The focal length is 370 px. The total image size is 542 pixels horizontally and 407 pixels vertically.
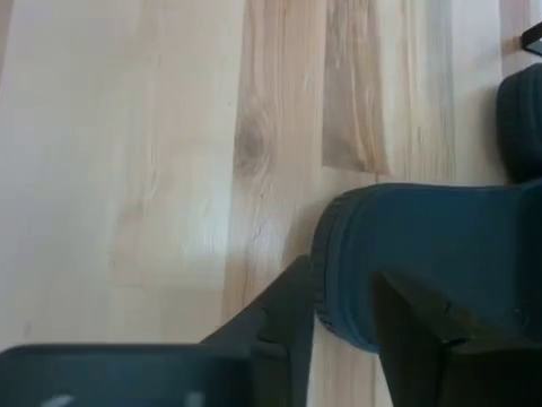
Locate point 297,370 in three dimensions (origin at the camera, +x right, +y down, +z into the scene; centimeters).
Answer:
(0.5, 3.0, 6.6)

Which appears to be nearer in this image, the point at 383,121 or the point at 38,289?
the point at 38,289

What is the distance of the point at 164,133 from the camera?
0.524ft

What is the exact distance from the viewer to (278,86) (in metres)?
0.179

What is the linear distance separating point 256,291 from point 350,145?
88 millimetres

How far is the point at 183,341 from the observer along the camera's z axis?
0.151 metres

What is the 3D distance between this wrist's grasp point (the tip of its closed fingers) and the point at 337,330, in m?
0.054

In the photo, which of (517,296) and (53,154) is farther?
(517,296)

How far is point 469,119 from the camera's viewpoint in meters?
0.218

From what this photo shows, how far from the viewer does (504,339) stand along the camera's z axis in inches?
2.18

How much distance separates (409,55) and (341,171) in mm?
87

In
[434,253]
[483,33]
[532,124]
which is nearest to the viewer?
[434,253]

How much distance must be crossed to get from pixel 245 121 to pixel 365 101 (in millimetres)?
69

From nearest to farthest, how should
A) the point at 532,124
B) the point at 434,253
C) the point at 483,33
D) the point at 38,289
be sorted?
the point at 38,289 < the point at 434,253 < the point at 532,124 < the point at 483,33

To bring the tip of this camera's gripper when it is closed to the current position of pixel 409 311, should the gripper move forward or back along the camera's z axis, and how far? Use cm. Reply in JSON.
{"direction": "back", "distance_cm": 3.8}

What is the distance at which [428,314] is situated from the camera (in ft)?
0.215

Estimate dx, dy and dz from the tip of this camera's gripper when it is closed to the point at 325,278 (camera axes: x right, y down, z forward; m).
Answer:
(0.002, 0.011, 0.039)

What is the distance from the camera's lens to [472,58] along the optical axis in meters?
0.226

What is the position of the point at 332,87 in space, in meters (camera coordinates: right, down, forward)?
(0.032, -0.060, 0.189)

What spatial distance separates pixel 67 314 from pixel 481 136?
0.779 ft

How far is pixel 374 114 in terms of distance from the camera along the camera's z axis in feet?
0.641

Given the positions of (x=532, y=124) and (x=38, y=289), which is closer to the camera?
(x=38, y=289)

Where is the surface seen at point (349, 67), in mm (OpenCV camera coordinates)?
(42, -73, 194)

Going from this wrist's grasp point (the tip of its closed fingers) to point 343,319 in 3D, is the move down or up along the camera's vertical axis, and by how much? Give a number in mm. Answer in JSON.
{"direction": "down", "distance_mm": 27}

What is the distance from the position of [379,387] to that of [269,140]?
0.435ft

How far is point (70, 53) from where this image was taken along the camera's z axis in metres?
0.152
